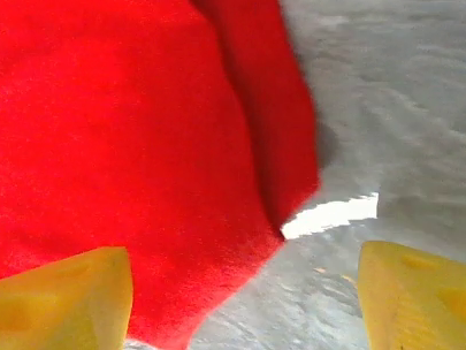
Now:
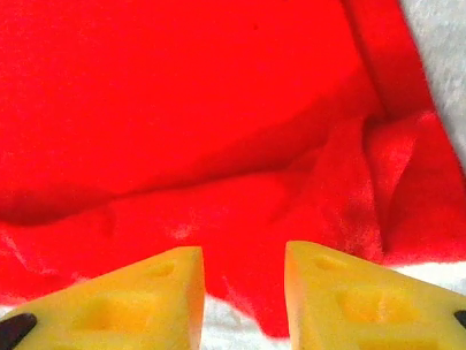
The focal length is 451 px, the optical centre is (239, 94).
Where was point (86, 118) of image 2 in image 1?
out of view
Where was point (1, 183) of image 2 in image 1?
out of view
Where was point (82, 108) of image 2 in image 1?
out of view
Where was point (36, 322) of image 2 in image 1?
on the gripper
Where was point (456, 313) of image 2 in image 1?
on the gripper
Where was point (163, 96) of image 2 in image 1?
out of view
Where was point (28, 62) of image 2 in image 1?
out of view
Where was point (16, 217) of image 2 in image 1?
out of view
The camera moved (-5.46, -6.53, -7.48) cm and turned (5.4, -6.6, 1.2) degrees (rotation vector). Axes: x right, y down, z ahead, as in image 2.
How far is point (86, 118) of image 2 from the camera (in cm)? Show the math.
Match in image 1: out of view, so can't triangulate
Depth ≈ 25.2 cm
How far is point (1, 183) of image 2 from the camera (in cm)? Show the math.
Match in image 1: out of view, so can't triangulate
Depth ≈ 31.6 cm
